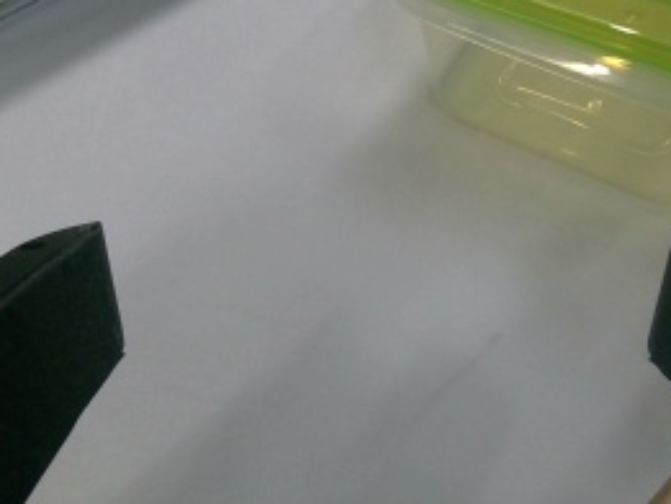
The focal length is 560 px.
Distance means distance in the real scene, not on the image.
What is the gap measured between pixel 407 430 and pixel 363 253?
0.05 meters

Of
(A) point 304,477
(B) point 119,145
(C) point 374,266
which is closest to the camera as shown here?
(A) point 304,477

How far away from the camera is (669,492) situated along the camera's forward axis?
4.40 inches

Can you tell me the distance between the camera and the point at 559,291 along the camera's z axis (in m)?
0.14

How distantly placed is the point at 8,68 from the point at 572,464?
21.0 cm

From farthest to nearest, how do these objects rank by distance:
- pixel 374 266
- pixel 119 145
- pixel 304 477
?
pixel 119 145
pixel 374 266
pixel 304 477

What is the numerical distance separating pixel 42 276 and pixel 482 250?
104mm

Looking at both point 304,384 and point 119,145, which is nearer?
point 304,384

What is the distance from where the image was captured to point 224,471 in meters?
0.12

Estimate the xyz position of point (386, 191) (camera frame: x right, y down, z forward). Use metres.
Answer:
(0.014, -0.017, 0.156)

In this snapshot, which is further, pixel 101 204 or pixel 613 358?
pixel 101 204

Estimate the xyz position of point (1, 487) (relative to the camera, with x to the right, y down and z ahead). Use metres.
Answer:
(-0.040, 0.028, 0.066)

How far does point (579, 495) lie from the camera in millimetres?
113

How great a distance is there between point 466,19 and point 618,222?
0.07 meters

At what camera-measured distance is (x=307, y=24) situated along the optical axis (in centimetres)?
19.3

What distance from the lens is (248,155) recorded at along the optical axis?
6.52 inches

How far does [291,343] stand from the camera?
134 mm

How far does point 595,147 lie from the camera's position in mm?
157

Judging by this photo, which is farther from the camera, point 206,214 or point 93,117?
point 93,117

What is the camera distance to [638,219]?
0.477 feet

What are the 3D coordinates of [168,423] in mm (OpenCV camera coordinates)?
(-38, 39, 126)

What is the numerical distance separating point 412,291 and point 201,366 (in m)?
0.05

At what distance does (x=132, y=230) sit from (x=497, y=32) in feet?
0.35
